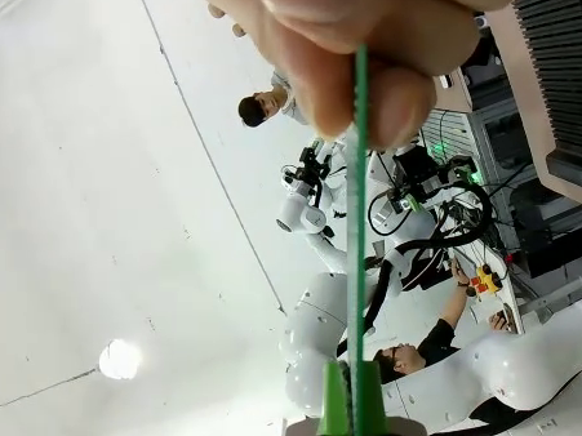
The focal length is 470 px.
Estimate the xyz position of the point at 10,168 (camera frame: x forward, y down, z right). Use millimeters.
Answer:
(5064, -680, -3488)

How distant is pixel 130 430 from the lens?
16.698 feet

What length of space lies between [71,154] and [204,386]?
3.25 m

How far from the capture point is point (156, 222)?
539.2cm

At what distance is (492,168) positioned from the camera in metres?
1.68

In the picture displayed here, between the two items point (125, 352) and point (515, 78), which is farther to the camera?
point (125, 352)

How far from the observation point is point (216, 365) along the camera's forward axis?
5848mm

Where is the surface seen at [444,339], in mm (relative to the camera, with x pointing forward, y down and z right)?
(2654, 737, 930)

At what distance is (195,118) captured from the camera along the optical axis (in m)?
5.12

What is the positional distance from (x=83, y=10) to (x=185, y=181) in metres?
2.41

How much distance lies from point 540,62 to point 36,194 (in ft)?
18.97

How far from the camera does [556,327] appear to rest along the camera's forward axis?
655 mm

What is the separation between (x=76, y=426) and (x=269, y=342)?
297.2 centimetres

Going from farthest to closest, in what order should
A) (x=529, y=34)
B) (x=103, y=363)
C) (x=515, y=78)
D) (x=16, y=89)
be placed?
(x=16, y=89) → (x=103, y=363) → (x=515, y=78) → (x=529, y=34)

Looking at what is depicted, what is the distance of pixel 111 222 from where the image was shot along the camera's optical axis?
210.78 inches

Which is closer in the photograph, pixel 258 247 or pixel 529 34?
pixel 529 34

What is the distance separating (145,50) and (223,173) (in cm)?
169.6

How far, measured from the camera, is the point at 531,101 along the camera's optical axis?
0.69m

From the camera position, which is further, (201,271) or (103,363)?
(201,271)

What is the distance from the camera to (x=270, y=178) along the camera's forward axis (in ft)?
17.57

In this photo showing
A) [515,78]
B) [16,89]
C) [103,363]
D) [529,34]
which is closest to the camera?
[529,34]

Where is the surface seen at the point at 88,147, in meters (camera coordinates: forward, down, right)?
(5.107, -0.855, -2.387)

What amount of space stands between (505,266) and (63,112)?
5017 mm
